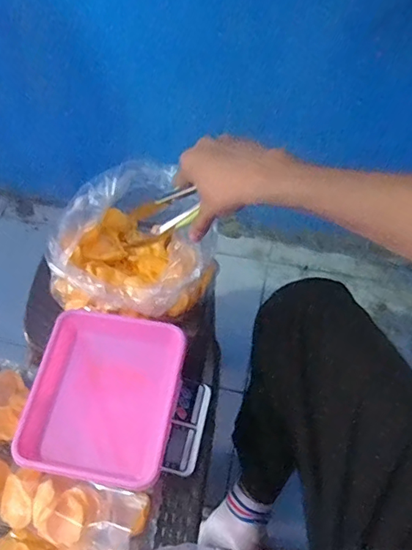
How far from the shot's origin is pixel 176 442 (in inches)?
23.61

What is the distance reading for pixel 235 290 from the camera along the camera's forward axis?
1.279 m

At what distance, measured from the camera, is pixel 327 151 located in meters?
1.022

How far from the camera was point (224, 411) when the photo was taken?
1115mm

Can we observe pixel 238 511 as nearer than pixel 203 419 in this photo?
No

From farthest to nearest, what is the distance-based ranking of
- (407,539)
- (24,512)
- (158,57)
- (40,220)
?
(40,220) > (158,57) > (24,512) > (407,539)

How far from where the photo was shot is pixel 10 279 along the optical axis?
135.8cm

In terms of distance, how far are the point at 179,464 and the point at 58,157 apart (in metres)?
1.019

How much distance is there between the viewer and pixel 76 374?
61.7 cm

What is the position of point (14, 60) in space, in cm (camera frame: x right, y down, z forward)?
(-43.4, -46.9, 113.4)

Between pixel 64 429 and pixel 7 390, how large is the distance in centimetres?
11.8

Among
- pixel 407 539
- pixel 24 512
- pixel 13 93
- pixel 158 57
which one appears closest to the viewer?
pixel 407 539

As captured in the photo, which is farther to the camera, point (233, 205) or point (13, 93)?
point (13, 93)

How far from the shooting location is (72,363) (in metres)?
0.624

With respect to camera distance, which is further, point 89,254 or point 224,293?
point 224,293

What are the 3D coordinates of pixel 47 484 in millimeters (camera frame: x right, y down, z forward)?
(-185, 245, 517)

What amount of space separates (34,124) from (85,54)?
0.292m

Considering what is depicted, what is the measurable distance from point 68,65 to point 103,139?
0.596ft

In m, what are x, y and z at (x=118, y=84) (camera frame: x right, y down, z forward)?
(-0.188, -0.390, 1.077)

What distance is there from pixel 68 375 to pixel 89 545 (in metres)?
0.217

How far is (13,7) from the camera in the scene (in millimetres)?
1038

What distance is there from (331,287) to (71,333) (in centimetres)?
37.6

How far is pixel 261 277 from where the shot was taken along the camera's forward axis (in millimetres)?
1359
